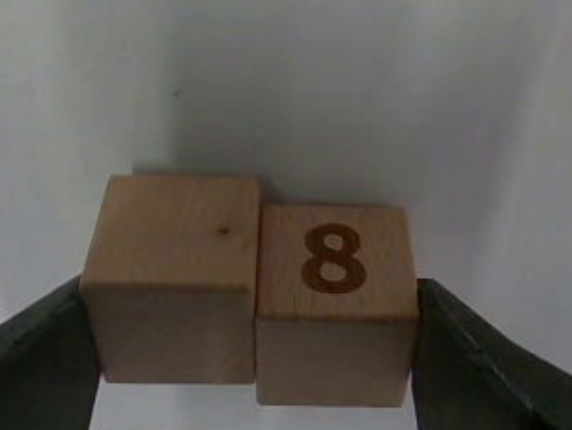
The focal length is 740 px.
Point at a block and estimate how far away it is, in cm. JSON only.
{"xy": [169, 268], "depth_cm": 13.1}
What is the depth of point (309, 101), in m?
0.142
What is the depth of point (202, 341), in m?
0.138
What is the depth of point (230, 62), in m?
0.138
